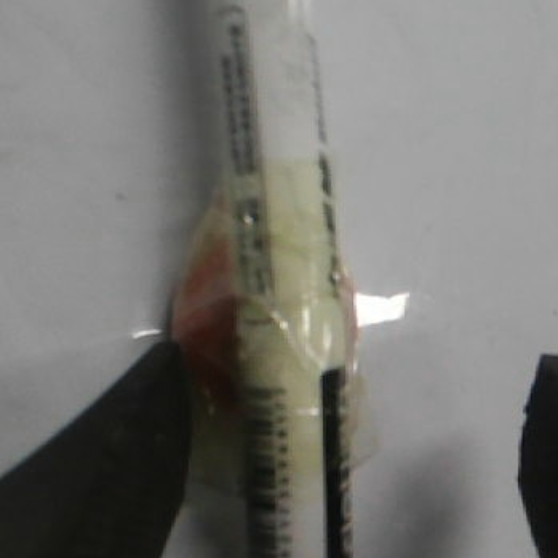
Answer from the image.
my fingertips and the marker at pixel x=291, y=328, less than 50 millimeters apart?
Yes.
